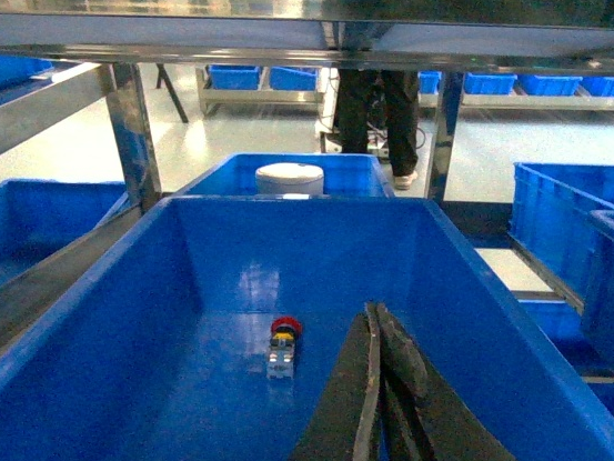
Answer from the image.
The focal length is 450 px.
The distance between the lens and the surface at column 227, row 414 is 47.8 cm.
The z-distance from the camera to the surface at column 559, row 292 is 77.2 cm.
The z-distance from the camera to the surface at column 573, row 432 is 24.5 cm.
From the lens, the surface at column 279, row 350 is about 51.8 cm away.
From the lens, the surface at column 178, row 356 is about 56.6 cm away.
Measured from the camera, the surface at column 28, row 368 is 30.2 cm away.
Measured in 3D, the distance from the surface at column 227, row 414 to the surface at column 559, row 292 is 61.4 cm.
